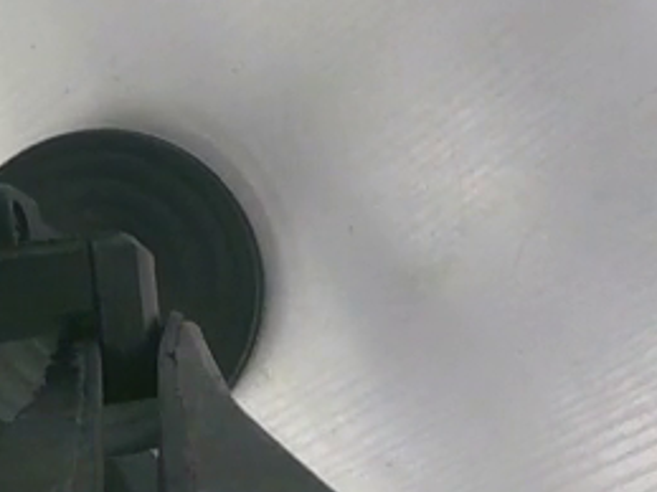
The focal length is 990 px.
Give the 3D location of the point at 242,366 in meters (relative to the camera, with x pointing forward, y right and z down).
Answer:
(0.336, -0.030, 0.041)

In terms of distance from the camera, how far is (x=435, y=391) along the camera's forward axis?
33.1 cm

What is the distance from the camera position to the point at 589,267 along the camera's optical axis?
1.053ft

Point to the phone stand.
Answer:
(153,229)

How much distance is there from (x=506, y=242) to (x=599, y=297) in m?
0.03

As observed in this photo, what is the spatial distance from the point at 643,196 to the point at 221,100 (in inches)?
5.37

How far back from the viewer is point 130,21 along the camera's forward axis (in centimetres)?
34.8

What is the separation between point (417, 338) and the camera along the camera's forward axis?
332mm

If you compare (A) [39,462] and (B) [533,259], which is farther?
(B) [533,259]

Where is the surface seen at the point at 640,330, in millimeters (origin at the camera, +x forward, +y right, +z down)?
(319, 91, 25)

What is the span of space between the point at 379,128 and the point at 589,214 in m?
0.07

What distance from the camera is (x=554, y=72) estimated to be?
1.052 feet

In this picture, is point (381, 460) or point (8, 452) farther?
point (381, 460)

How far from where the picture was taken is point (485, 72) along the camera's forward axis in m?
0.32

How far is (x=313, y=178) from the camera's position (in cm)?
33.6

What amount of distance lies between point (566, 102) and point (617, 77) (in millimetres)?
16

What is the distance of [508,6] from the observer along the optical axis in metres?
0.32
